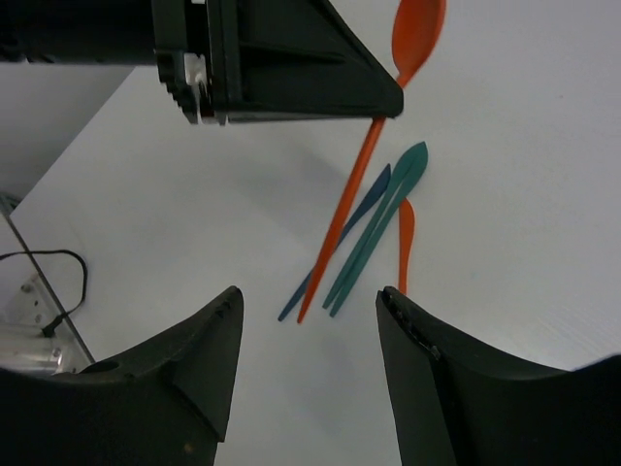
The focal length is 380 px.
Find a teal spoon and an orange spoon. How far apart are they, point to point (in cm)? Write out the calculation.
Teal spoon: pixel (421, 155), depth: about 36.6 cm
Orange spoon: pixel (419, 19), depth: about 17.1 cm
Gap in the image plane: about 5.9 cm
Depth gap = 36.6 - 17.1 = 19.5 cm
Total distance = sqrt(gap in the image plane^2 + depth gap^2) = sqrt(5.9^2 + 19.5^2) = 20.4 cm
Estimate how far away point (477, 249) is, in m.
0.323
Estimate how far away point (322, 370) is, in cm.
33.7
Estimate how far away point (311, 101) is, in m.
0.157
